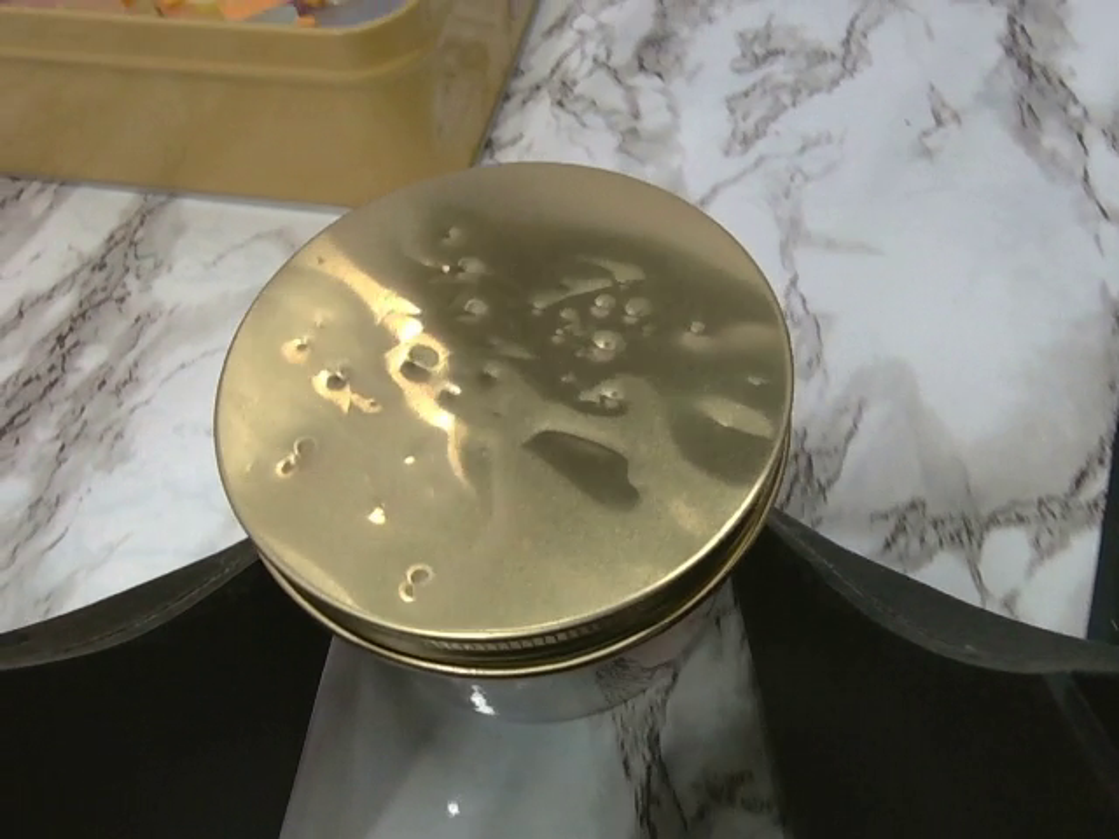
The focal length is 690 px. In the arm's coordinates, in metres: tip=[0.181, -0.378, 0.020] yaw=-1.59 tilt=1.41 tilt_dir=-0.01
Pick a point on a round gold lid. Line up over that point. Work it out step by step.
Round gold lid: at (507, 394)
Going straight down, the gripper lands at: (534, 514)
Offset right in the image ≈ 0.003 m
Offset up in the image ≈ -0.009 m (measured in the arm's xy plane; from this camera angle, the point appears above the landing spot)
Image right, in the arm's axes = (cos(yaw), sin(yaw)) = (cos(-1.59), sin(-1.59)) = (-0.019, -1.000)
Image up, in the arm's axes = (-sin(yaw), cos(yaw)) = (1.000, -0.019)
Move = offset right * image right + offset up * image up = 0.003 * (-0.019, -1.000) + (-0.009) * (1.000, -0.019) = (-0.009, -0.003) m
Goal = tip + move = (0.181, -0.378) + (-0.009, -0.003) = (0.172, -0.381) m
Distance to move = sqrt((-0.009)^2 + (-0.003)^2) = 0.009 m
Lined up to begin with (within 0.02 m)? 0.009 < 0.02, so yes
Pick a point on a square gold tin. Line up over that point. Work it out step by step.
Square gold tin: at (340, 117)
Going straight down, the gripper lands at: (534, 514)
Offset right in the image ≈ -0.050 m
Offset up in the image ≈ 0.100 m
Image right, in the arm's axes = (cos(yaw), sin(yaw)) = (cos(-1.59), sin(-1.59)) = (-0.019, -1.000)
Image up, in the arm's axes = (-sin(yaw), cos(yaw)) = (1.000, -0.019)
Move = offset right * image right + offset up * image up = -0.050 * (-0.019, -1.000) + 0.100 * (1.000, -0.019) = (0.101, 0.048) m
Goal = tip + move = (0.181, -0.378) + (0.101, 0.048) = (0.282, -0.330) m
Distance to move = sqrt(0.101^2 + 0.048^2) = 0.112 m
Lined up to begin with (within 0.02 m)? 0.112 >= 0.02, so no
